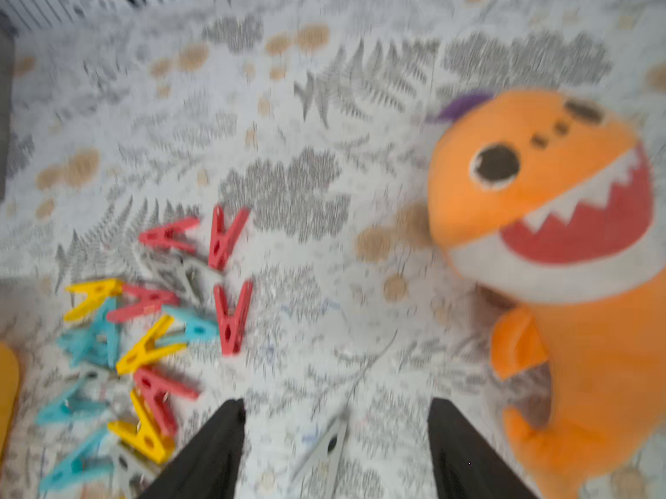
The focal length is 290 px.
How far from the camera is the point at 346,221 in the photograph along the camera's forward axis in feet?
0.834

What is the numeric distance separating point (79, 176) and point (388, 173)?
33.7cm

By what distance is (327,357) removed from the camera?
0.223 meters

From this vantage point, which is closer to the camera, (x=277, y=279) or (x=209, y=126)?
(x=277, y=279)

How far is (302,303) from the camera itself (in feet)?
0.784

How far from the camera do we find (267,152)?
0.292m

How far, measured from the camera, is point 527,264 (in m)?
0.148

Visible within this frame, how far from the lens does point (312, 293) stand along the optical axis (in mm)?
240

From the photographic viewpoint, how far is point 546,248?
14.2 centimetres

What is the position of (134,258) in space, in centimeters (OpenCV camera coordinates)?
(-19.0, 0.8, 28.2)

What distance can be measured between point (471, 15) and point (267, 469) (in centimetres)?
42.4

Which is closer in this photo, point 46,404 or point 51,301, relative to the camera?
point 46,404

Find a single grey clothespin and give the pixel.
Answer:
[325,443]

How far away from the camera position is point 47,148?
1.149ft

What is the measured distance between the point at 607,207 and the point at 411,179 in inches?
5.52

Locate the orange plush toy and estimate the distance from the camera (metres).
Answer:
[556, 214], 0.138 metres

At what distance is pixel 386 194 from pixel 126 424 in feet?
0.890

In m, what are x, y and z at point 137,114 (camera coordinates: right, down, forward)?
(-0.227, -0.147, 0.342)

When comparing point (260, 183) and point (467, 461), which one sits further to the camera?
point (260, 183)
